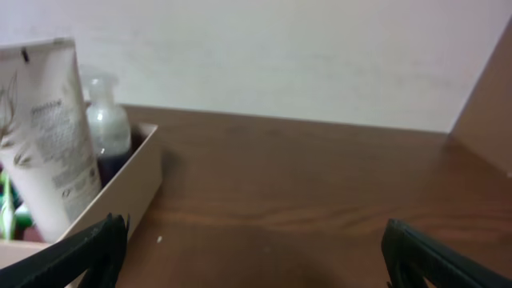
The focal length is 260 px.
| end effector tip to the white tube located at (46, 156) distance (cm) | 17.0 |
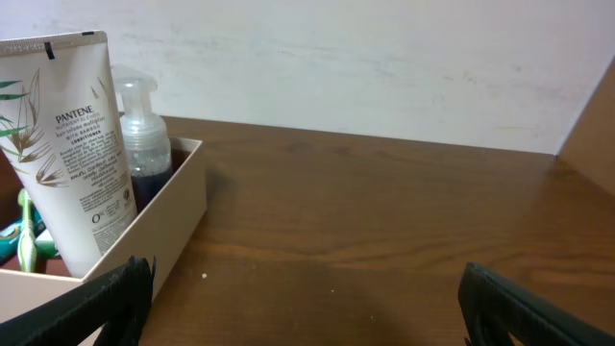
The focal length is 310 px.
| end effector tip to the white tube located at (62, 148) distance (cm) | 16.4 |
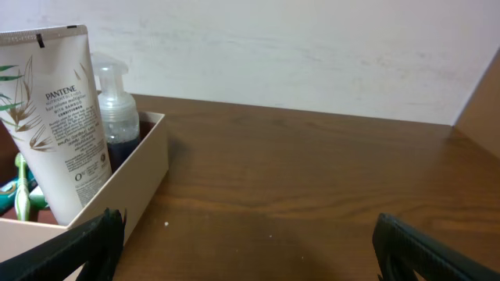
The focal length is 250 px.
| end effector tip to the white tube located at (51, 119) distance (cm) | 16.4 |
